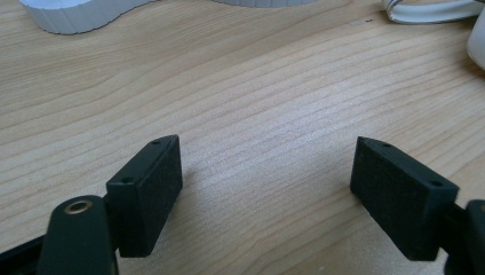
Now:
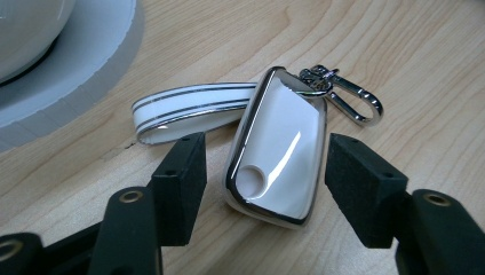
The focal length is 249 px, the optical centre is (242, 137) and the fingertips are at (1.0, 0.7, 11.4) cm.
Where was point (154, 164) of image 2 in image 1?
[391, 35]
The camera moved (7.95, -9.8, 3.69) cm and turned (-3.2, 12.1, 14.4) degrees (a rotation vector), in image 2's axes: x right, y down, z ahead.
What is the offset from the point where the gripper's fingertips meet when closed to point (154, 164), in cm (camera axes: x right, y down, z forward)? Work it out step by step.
In image 1: (391, 35)
Lens distortion: small
With the camera's turn undone = (391, 35) rotated by (3.2, -12.1, -14.4) degrees = (301, 2)
Disparity in y = 2 - 164 = -162 px
Pixels from centre = 2 - 137 = -135 px
Depth = (focal length * move down - pixels from centre * move ahead) / disparity = (249 * (-9.8) - (-135) * 3.69) / (-162) = (-2440.2 - (-498.15)) / (-162) = -1942.05 / (-162) = 12.0 cm
Right of the camera = (x - centre x) * depth / focal length = (154 - 242) * 12.0 / 249 = -4.2 cm
Down from the camera = (y - centre y) * depth / focal length = (164 - 137) * 12.0 / 249 = 1.3 cm
Offset = (right, down, depth) - fingertips = (-4.2, 1.3, 12.0) - (1.0, 0.7, 11.4) = (-5.2, 0.6, 0.6) cm
Between the fingers? no
